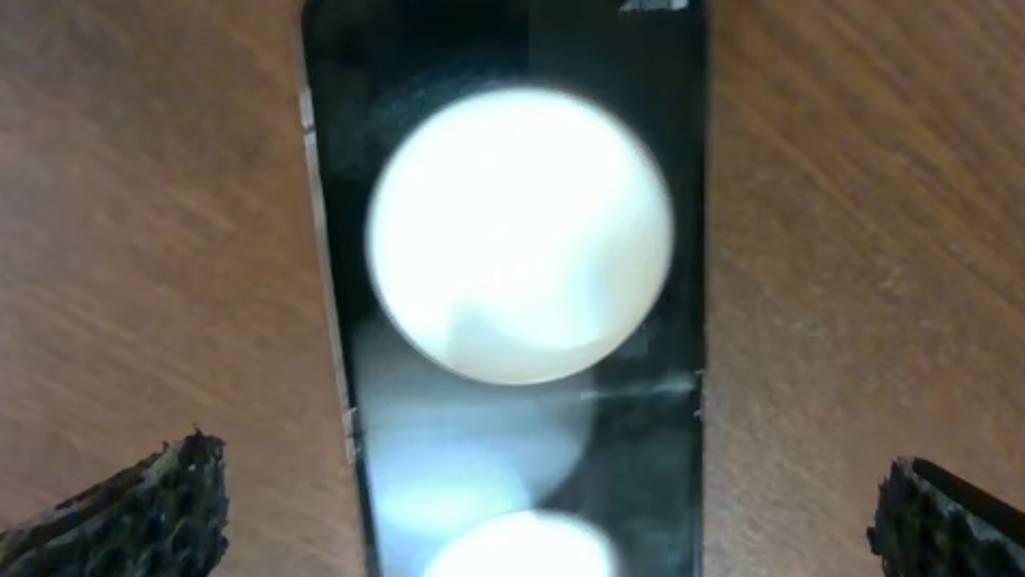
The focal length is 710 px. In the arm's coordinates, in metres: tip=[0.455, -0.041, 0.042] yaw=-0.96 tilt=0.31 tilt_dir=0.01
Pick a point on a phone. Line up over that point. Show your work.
Phone: at (508, 87)
Spot straight below the gripper: (519, 367)
Offset right in the image ≈ -0.002 m
Offset up in the image ≈ 0.054 m
Image right, in the arm's axes = (cos(yaw), sin(yaw)) = (cos(-0.96), sin(-0.96)) = (0.574, -0.819)
Image up, in the arm's axes = (-sin(yaw), cos(yaw)) = (0.819, 0.574)
Move = offset right × image right + offset up × image up = -0.002 × (0.574, -0.819) + 0.054 × (0.819, 0.574) = (0.043, 0.033) m
New position = tip + move = (0.455, -0.041) + (0.043, 0.033) = (0.498, -0.008) m
Distance to move = √(0.043² + 0.033²) = 0.054 m
Lined up already (within 0.02 m)? 0.054 ≥ 0.02, so no
